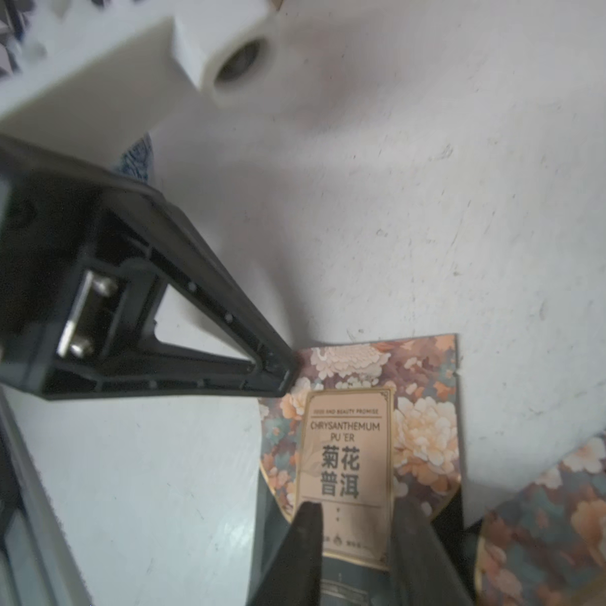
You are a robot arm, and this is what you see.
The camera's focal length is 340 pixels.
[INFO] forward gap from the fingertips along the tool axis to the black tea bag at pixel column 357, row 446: 2.1 cm
